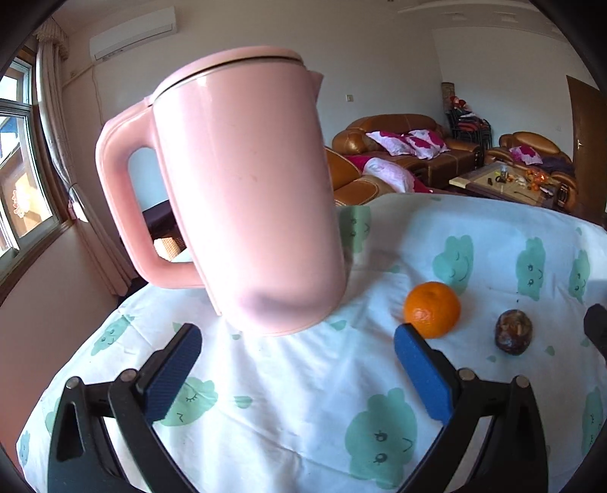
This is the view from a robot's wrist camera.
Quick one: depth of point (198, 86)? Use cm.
9.5 cm.
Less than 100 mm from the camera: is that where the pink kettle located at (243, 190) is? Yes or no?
No.
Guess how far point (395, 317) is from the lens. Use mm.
176 mm.
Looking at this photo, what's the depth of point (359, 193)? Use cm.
90.0 cm.
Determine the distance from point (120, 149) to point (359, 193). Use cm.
89.2 cm.
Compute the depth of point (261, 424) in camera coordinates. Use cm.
12.5 cm.
